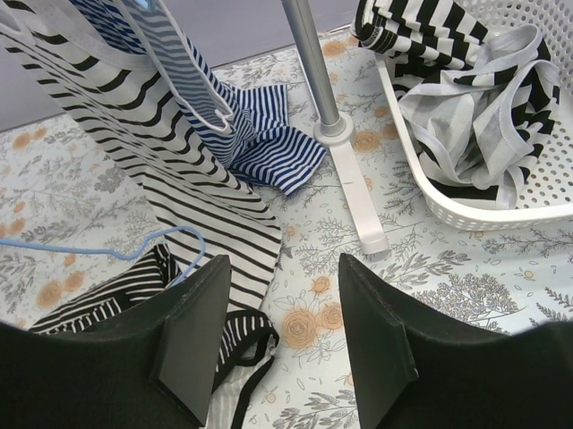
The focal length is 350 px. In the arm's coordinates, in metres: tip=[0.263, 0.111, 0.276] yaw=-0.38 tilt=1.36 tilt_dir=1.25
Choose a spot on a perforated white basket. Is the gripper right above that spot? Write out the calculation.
Perforated white basket: pixel (553, 196)
Where the gripper would land: (347, 346)
Offset right in the image: about 0.242 m
Offset up in the image: about 0.152 m
Image right, in the arm's axes = (cos(yaw), sin(yaw)) = (cos(-0.38), sin(-0.38)) = (0.929, -0.371)
Image up, in the arm's axes = (-sin(yaw), cos(yaw)) = (0.371, 0.929)
Move = offset right * image right + offset up * image up = 0.242 * (0.929, -0.371) + 0.152 * (0.371, 0.929) = (0.281, 0.051) m
New position = tip + move = (0.263, 0.111) + (0.281, 0.051) = (0.544, 0.162) m
Length of the move = sqrt(0.281^2 + 0.051^2) = 0.286 m
Lined up (within 0.02 m)? 0.286 >= 0.02, so no
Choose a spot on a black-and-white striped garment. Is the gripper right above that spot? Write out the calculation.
Black-and-white striped garment: pixel (114, 91)
Where the gripper would land: (347, 346)
Offset right in the image: about -0.119 m
Offset up in the image: about 0.132 m
Image right, in the arm's axes = (cos(yaw), sin(yaw)) = (cos(-0.38), sin(-0.38)) = (0.929, -0.371)
Image up, in the arm's axes = (-sin(yaw), cos(yaw)) = (0.371, 0.929)
Move = offset right * image right + offset up * image up = -0.119 * (0.929, -0.371) + 0.132 * (0.371, 0.929) = (-0.062, 0.167) m
New position = tip + move = (0.263, 0.111) + (-0.062, 0.167) = (0.201, 0.278) m
Length of the move = sqrt((-0.062)^2 + 0.167^2) = 0.178 m
Lined up (within 0.02 m)? 0.178 >= 0.02, so no
